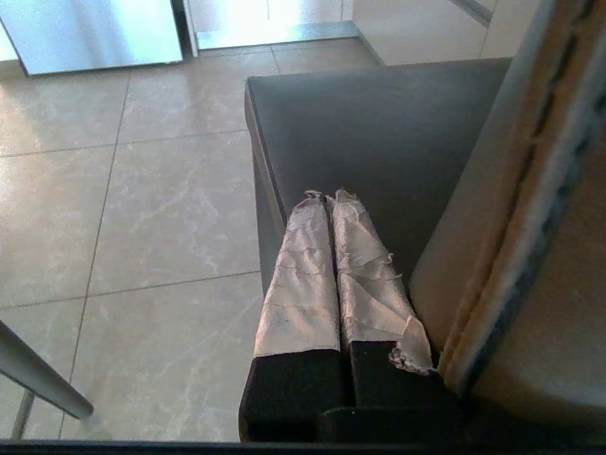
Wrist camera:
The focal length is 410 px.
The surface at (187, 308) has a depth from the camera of 82.3 cm.
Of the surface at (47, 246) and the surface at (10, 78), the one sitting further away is the surface at (10, 78).
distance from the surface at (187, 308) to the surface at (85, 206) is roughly 41.0 cm
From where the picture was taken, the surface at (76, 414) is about 64.7 cm away.
